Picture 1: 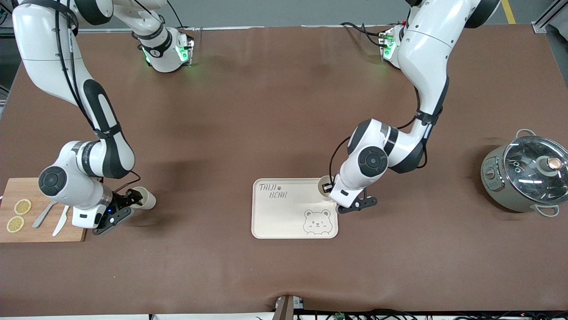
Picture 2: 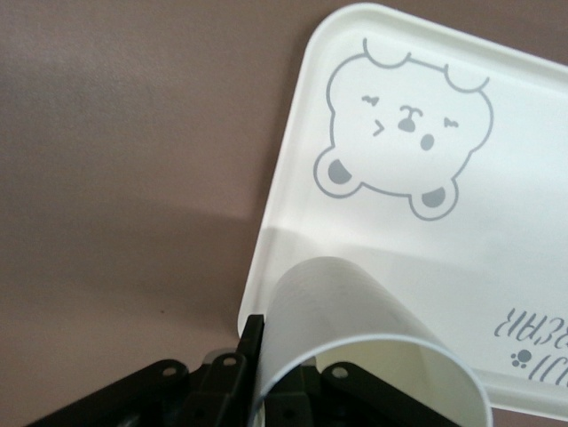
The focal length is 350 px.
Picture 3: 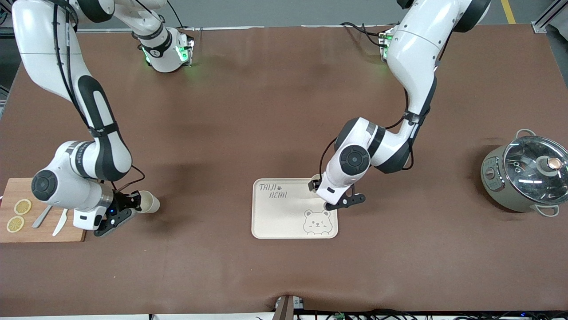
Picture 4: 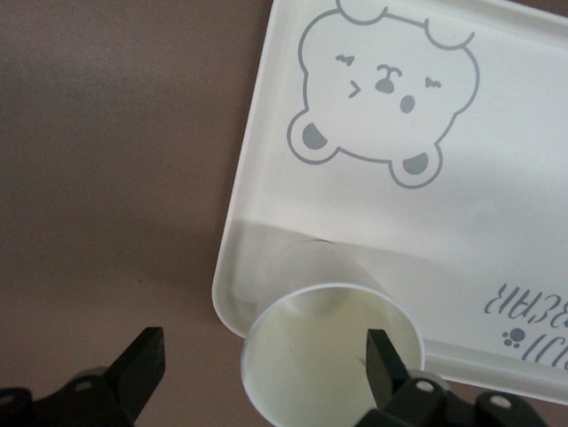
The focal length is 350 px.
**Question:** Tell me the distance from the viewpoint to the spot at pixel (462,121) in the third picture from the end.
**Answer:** 205 mm

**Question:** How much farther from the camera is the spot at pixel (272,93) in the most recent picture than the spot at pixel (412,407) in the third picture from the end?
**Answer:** 99 mm

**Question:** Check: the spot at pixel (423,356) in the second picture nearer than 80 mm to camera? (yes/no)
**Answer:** no

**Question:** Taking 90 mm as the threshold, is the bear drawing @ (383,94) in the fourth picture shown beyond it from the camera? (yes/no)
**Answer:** yes

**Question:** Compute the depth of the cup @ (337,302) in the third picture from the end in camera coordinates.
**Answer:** 146 mm

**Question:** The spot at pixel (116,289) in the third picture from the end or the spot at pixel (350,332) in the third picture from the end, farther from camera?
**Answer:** the spot at pixel (116,289) in the third picture from the end

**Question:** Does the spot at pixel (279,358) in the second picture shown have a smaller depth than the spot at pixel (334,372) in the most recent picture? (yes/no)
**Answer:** yes

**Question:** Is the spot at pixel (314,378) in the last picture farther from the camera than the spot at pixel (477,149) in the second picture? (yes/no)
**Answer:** no

